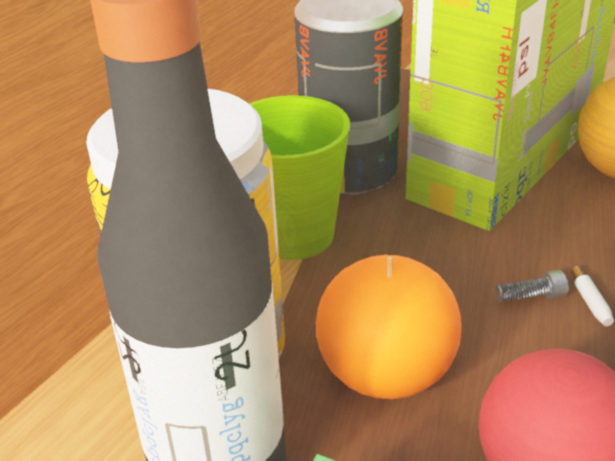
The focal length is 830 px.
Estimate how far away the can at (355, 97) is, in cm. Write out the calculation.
Actual size ~ 5.5 cm
Opposite edges: (313, 97), (399, 97)
Apparent size = 399 - 313 = 86 px
Distance from the camera = focal length * actual size / apparent size = 830 * 5.5 / 86 = 53.1 cm
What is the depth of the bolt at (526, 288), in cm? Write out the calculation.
Actual size ~ 4.0 cm
Opposite edges: (495, 294), (567, 282)
Apparent size = sqrt((567 - 495)**2 + (294 - 282)**2) = 73 px
Distance from the camera = focal length * actual size / apparent size = 830 * 4.0 / 73 = 45.5 cm
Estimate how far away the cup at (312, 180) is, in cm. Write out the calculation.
Actual size ~ 9.3 cm
Opposite edges: (296, 96), (325, 248)
Apparent size = sqrt((325 - 296)**2 + (248 - 96)**2) = 155 px
Distance from the camera = focal length * actual size / apparent size = 830 * 9.3 / 155 = 49.8 cm
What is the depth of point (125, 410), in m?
0.413
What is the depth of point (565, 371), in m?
0.334
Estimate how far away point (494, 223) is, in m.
0.520
